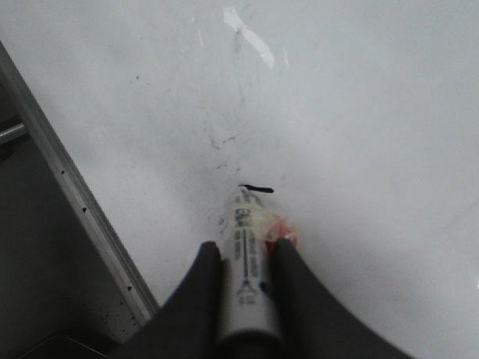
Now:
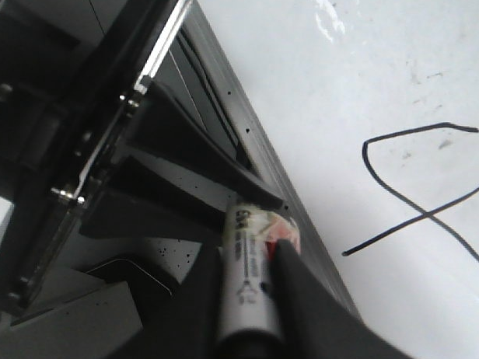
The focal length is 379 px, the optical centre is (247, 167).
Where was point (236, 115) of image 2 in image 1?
[71, 195]
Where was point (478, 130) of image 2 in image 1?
[272, 190]
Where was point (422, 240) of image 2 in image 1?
hidden
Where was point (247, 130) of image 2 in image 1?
[84, 210]
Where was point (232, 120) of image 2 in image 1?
[69, 201]
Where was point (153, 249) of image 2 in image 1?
[95, 317]
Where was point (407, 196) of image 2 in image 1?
hidden
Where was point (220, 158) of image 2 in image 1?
moved
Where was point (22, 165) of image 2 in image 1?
moved
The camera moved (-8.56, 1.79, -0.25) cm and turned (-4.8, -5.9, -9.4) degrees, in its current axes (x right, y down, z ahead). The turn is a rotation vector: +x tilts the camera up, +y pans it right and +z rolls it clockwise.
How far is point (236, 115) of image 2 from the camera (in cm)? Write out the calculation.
Match in image 1: (71, 195)
Lens distortion: small
Corrected for the turn = (71, 195) rotated by (4.8, 5.9, 9.4) degrees = (117, 138)
Disparity in x = 117 - 236 = -119 px
Pixels from centre = 117 - 247 = -130 px
Depth = (focal length * move right - pixels from centre * move ahead) / disparity = (379 * (-8.56) - (-130) * (-0.25)) / (-119) = (-3244.24 - 32.5) / (-119) = -3276.74 / (-119) = 27.5 cm
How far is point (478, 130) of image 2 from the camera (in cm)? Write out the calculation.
Match in image 1: (272, 190)
Lens distortion: small
Corrected for the turn = (272, 190) rotated by (4.8, 5.9, 9.4) degrees = (310, 165)
Disparity in x = 310 - 478 = -168 px
Pixels from centre = 310 - 247 = 63 px
Depth = (focal length * move right - pixels from centre * move ahead) / disparity = (379 * (-8.56) - 63 * (-0.25)) / (-168) = (-3244.24 - (-15.75)) / (-168) = -3228.49 / (-168) = 19.2 cm
